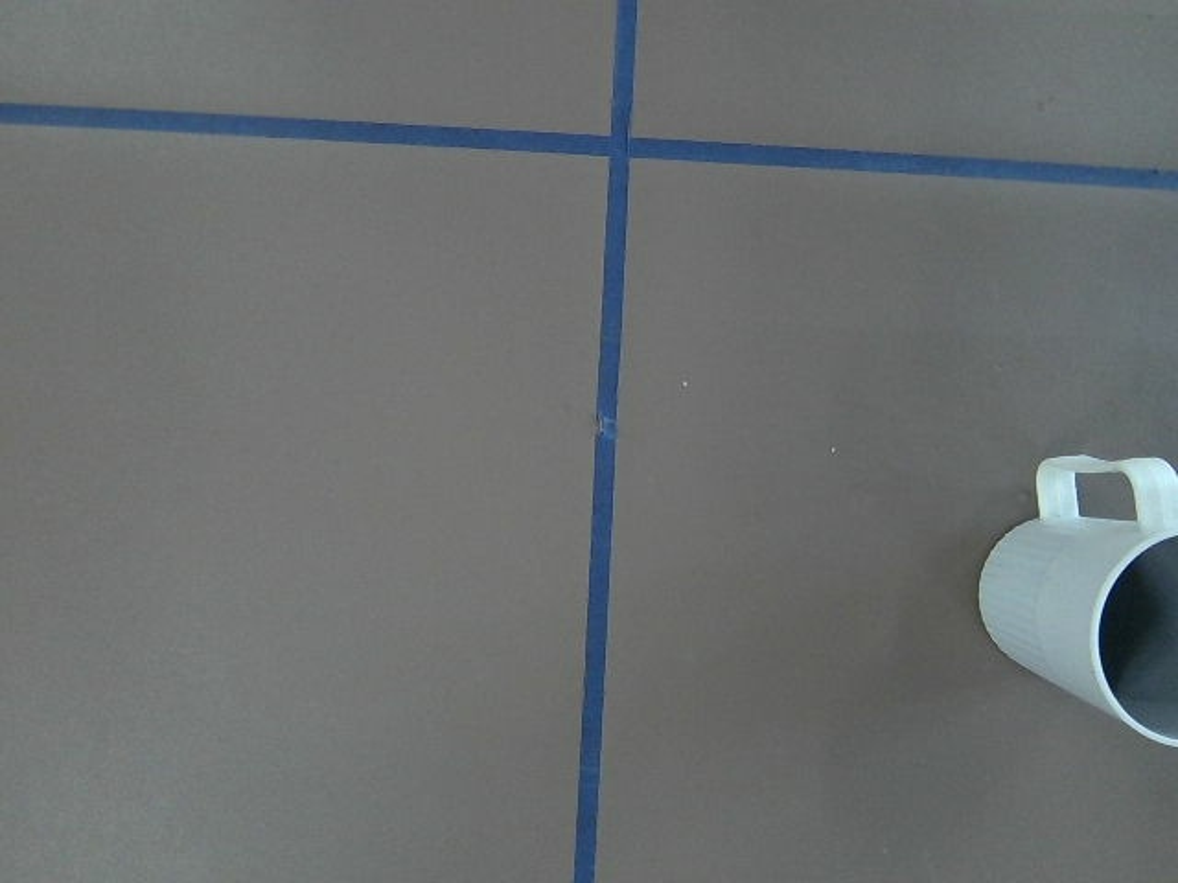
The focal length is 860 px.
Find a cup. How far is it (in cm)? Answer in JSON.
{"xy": [1077, 598], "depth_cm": 33.3}
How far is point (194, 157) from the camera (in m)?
0.402
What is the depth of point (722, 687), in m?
0.409
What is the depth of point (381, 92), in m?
0.405
